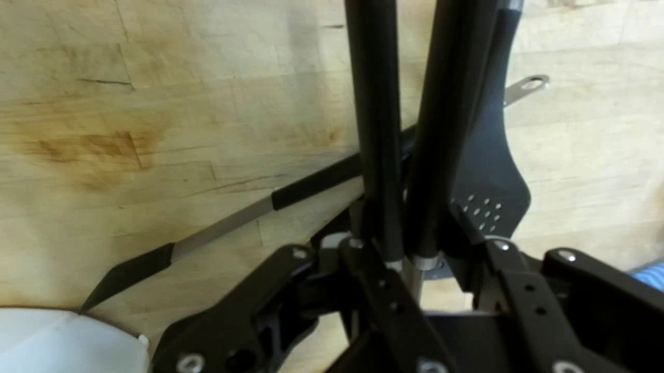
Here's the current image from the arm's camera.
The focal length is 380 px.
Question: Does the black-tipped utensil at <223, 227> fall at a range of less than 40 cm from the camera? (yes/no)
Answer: Yes

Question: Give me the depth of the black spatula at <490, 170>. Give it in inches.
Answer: It's about 8.7 in away.

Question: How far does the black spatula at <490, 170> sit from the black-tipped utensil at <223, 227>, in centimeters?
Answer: 17.1 cm

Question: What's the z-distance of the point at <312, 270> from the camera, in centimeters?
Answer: The camera is 11.9 cm from the point at <312, 270>.

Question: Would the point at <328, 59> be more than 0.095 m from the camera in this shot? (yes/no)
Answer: Yes

